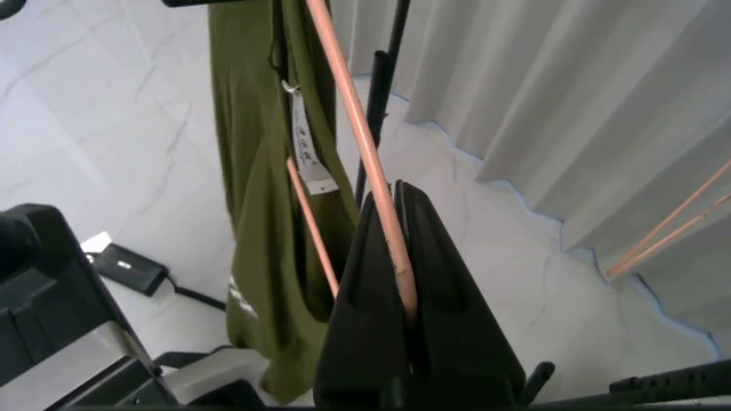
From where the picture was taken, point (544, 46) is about 107.3cm away.
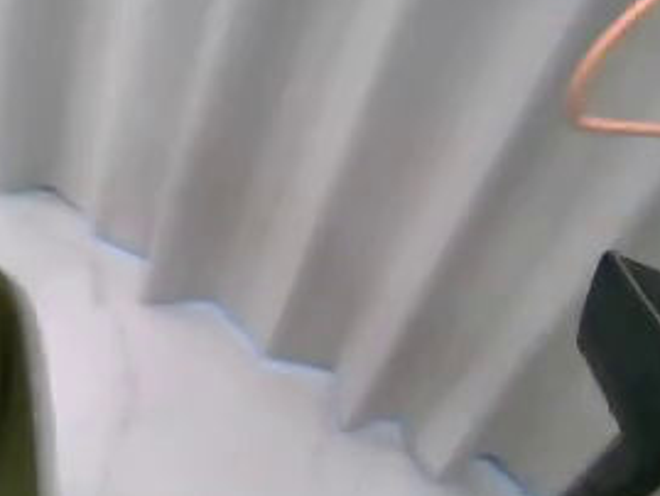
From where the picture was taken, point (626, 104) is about 103.1cm away.
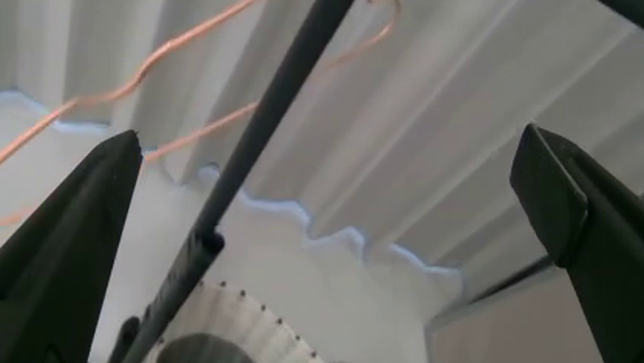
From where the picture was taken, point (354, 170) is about 132.9cm away.
